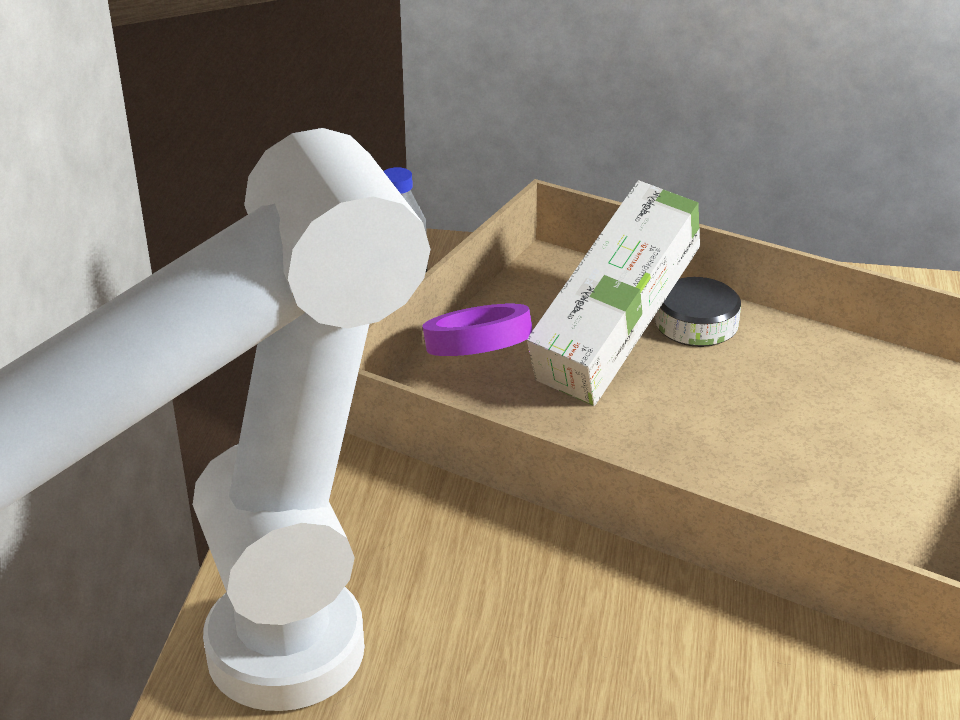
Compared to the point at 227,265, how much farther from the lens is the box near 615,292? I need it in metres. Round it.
0.5 m
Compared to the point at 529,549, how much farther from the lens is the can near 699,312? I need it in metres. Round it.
0.2 m
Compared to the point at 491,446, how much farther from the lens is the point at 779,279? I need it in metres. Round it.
0.2 m
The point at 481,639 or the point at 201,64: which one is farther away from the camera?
the point at 201,64
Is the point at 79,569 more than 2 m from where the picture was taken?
no
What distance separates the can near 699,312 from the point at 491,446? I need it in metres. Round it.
0.3 m
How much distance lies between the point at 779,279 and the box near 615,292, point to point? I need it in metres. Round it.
0.2 m
